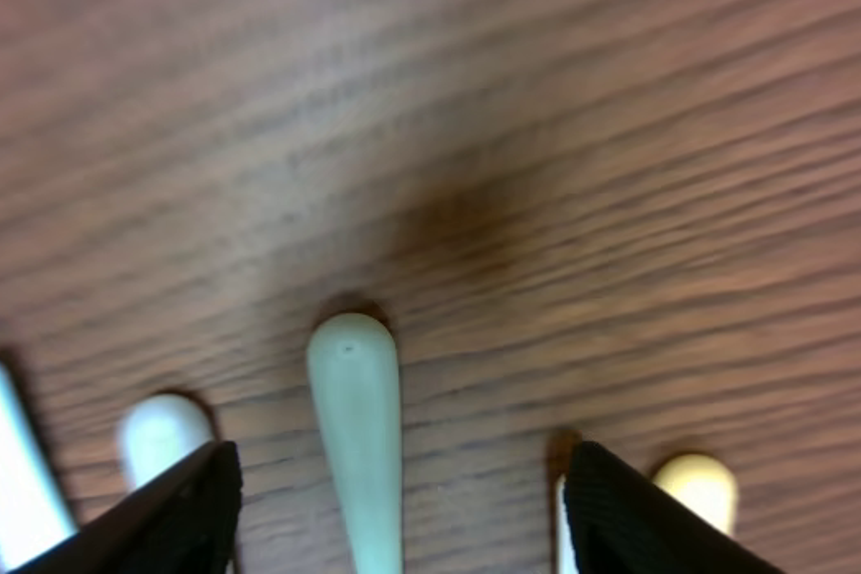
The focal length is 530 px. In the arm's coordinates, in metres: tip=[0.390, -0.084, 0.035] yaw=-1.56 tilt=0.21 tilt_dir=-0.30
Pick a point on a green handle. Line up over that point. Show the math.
Green handle: at (355, 427)
Where the gripper would land: (383, 377)
Offset right in the image ≈ -0.007 m
Offset up in the image ≈ -0.014 m
Image right, in the arm's axes = (cos(yaw), sin(yaw)) = (cos(-1.56), sin(-1.56)) = (0.011, -1.000)
Image up, in the arm's axes = (-sin(yaw), cos(yaw)) = (1.000, 0.011)
Move = offset right * image right + offset up * image up = -0.007 * (0.011, -1.000) + (-0.014) * (1.000, 0.011) = (-0.014, 0.007) m
Target = tip + move = (0.390, -0.084) + (-0.014, 0.007) = (0.376, -0.077) m
Distance to move = sqrt((-0.014)^2 + 0.007^2) = 0.016 m
Lined up to begin with (within 0.02 m)? 0.016 < 0.02, so yes
